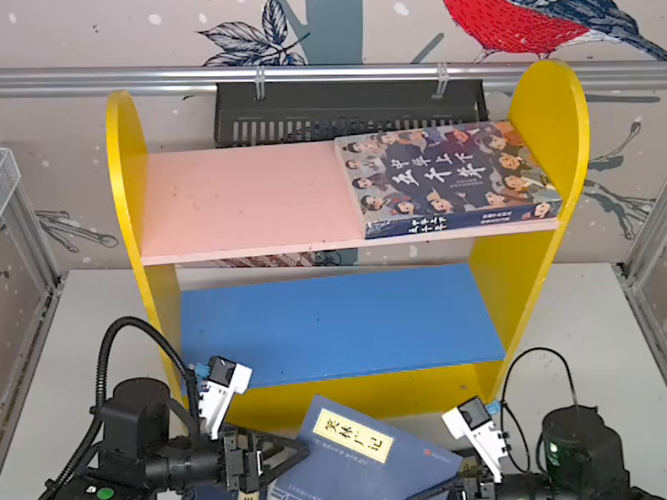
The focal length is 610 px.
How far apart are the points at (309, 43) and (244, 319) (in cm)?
43.4
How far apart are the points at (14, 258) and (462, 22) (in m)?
0.884
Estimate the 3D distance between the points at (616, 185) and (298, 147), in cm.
65.0
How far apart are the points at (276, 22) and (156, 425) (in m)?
0.632
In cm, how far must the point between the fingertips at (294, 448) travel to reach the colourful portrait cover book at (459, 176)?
38.0
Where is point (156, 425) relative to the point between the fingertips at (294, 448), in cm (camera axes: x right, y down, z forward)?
-13.5, -4.7, -11.8
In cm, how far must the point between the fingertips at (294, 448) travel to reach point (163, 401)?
18.9
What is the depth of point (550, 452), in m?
0.601
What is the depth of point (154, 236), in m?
0.712
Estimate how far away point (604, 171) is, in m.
1.098
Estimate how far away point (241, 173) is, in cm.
78.0
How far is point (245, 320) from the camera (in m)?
0.966
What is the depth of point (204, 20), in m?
0.906
